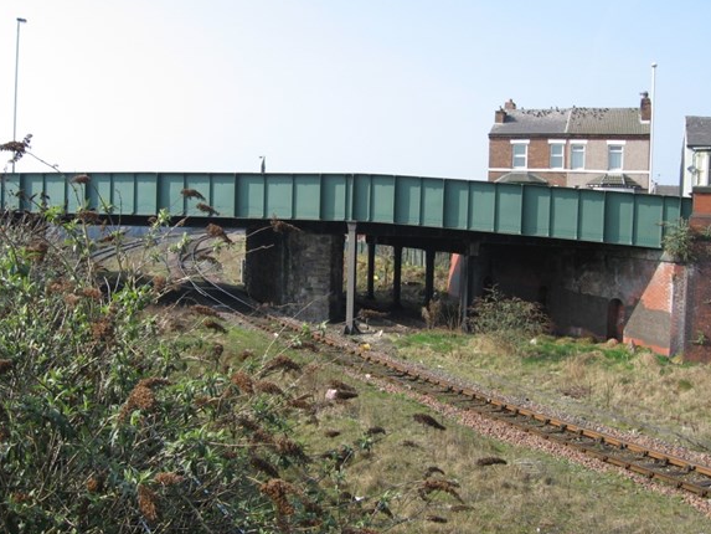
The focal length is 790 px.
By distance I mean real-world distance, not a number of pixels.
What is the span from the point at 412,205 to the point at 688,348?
9.62 metres

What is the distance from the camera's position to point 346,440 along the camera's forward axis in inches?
510

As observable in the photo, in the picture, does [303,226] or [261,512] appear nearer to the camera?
[261,512]

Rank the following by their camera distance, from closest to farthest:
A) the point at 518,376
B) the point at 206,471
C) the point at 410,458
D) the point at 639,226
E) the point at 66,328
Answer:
the point at 206,471, the point at 66,328, the point at 410,458, the point at 518,376, the point at 639,226

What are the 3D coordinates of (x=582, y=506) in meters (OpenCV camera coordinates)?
(3.11, 3.27, 10.87)

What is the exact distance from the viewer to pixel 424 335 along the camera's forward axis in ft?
81.7

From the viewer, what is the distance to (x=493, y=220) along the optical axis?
25.8 metres

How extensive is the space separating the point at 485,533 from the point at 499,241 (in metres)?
18.5

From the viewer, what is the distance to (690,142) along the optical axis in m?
30.3

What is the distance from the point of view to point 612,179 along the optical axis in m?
39.6

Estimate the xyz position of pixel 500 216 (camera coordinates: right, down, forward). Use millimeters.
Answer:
(4732, -1639, 25814)

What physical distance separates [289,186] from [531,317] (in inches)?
374

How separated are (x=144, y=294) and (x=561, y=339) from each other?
808 inches

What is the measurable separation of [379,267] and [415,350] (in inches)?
895

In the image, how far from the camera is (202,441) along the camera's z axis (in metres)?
4.97

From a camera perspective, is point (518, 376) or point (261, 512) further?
point (518, 376)

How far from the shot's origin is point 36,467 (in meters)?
5.25

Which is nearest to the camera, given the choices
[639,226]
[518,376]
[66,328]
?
[66,328]

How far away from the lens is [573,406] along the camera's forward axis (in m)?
17.2

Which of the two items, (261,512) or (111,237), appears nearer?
(261,512)

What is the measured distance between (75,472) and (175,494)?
0.66 meters

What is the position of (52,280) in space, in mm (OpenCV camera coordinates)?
(-2824, 121, 7318)

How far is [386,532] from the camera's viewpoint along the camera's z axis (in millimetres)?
8934
